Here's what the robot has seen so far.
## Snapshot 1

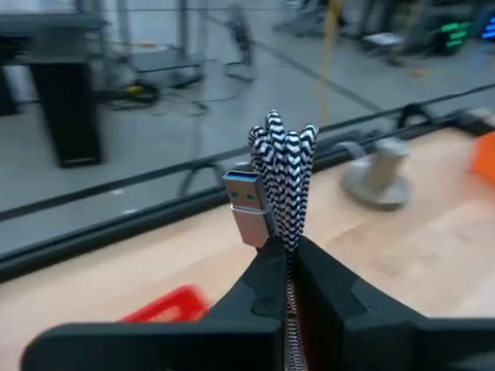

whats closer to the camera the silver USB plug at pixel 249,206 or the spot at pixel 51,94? The silver USB plug at pixel 249,206.
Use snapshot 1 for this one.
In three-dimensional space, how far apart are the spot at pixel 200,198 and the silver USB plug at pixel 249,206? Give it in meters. 0.311 meters.
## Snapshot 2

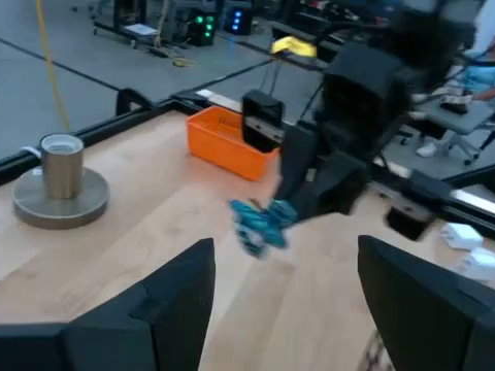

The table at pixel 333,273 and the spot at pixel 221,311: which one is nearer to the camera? The spot at pixel 221,311.
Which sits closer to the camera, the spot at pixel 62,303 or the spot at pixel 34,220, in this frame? The spot at pixel 62,303.
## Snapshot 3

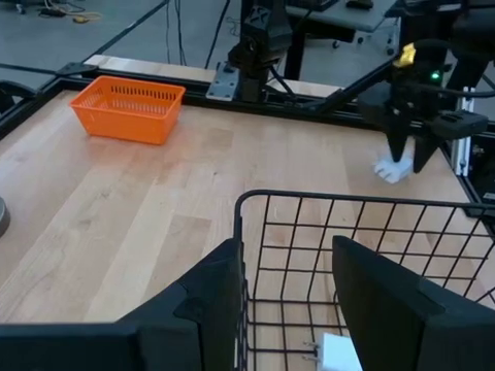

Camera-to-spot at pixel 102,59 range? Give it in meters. 0.748 meters.
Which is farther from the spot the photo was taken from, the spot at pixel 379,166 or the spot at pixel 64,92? The spot at pixel 64,92.
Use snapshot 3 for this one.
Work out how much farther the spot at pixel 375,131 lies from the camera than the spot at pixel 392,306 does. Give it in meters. 0.555 meters.
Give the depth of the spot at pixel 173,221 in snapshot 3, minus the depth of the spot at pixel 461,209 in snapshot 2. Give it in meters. -0.190 meters.
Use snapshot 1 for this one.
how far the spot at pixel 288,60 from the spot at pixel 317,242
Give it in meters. 3.539 meters.
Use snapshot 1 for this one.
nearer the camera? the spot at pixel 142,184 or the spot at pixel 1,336 The spot at pixel 1,336.
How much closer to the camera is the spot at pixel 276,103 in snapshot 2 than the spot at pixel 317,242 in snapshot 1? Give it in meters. 0.119 meters.
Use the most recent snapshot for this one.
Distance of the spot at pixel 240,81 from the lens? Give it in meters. 0.620 meters.
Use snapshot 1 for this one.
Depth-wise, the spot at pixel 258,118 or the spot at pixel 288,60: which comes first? The spot at pixel 258,118.
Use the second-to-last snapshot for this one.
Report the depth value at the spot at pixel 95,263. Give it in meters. 0.332 meters.
